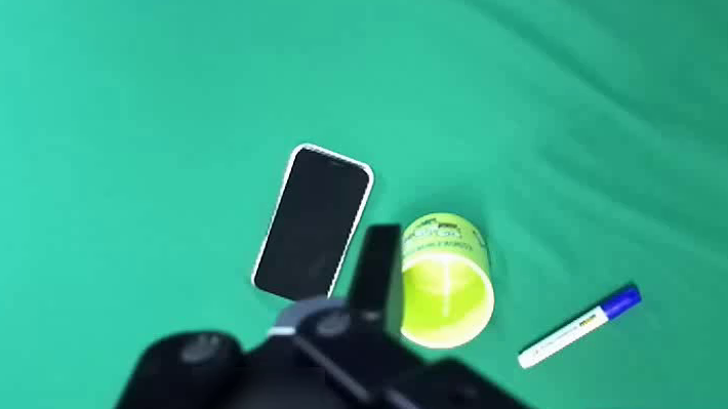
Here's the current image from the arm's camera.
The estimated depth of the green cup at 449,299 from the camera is 66cm.
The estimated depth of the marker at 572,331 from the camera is 71cm.
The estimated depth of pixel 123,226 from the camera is 73cm.
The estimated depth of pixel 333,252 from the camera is 71cm.
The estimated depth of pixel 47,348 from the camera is 78cm.
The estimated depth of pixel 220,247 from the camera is 73cm.
